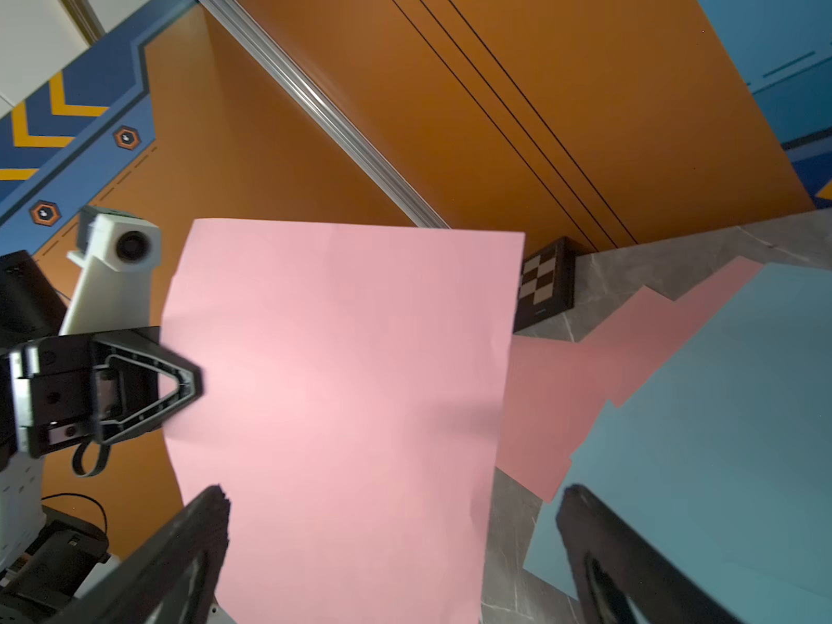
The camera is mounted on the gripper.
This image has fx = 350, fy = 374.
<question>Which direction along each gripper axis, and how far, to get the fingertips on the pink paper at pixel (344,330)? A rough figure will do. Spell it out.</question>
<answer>Three centimetres to the left / zero centimetres up / eight centimetres forward.</answer>
